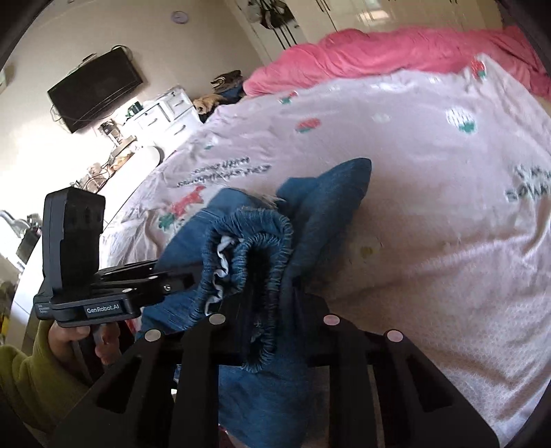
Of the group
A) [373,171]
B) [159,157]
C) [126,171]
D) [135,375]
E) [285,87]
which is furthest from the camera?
[159,157]

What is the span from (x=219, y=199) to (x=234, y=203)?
23 millimetres

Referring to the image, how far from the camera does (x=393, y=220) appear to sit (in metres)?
0.172

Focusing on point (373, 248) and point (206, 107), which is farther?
point (206, 107)

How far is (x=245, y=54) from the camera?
2.315 meters

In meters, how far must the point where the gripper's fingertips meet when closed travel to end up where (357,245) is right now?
0.084

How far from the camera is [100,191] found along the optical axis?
3.140ft

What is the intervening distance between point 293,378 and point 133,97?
2.064 m

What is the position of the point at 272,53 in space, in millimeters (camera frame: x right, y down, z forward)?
(-24, -2714, 2499)

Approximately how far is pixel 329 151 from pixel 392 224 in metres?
0.165

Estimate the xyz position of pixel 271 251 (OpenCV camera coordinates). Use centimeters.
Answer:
(-0.1, 1.4, 11.7)

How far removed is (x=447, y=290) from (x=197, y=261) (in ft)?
0.629

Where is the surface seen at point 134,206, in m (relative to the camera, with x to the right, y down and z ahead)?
(-0.426, -0.063, 0.543)

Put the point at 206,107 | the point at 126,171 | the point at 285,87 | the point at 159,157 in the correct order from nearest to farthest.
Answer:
1. the point at 285,87
2. the point at 126,171
3. the point at 159,157
4. the point at 206,107

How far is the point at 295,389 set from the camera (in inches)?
3.38

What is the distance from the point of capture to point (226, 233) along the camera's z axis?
12.2cm

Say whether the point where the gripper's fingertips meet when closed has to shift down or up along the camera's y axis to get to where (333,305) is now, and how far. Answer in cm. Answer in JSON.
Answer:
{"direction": "down", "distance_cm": 2.1}

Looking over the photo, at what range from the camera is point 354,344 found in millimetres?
61

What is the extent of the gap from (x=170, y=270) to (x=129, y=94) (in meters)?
1.956

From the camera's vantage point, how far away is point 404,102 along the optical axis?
30.4cm

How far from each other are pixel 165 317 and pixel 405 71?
68.6 centimetres

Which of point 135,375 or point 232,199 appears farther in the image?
point 232,199

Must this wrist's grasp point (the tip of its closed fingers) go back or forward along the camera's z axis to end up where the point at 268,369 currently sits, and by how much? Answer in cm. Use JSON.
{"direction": "back", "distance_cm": 3.6}

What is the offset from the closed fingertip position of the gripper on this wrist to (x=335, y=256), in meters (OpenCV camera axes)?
(0.051, -0.012, 0.043)

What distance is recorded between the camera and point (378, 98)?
0.353m

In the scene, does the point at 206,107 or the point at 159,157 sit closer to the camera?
the point at 159,157

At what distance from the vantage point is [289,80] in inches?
26.34
